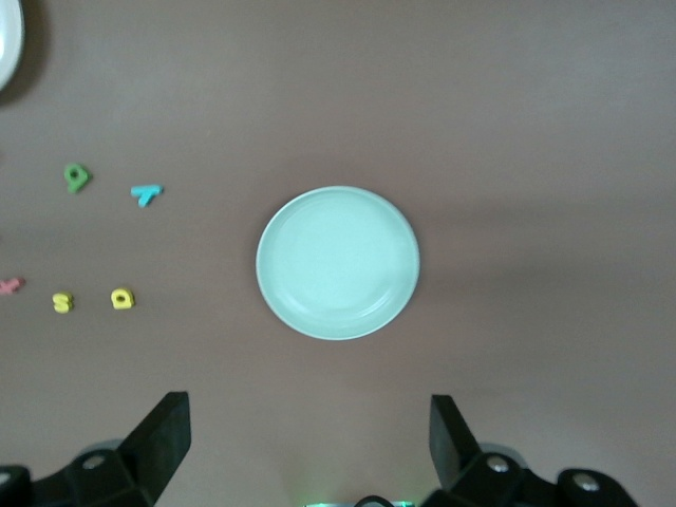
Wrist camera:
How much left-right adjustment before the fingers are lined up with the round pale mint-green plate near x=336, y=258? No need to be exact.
Right 1 cm.
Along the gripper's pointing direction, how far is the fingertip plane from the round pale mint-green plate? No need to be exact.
36 cm.
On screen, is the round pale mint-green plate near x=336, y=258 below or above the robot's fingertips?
Above.
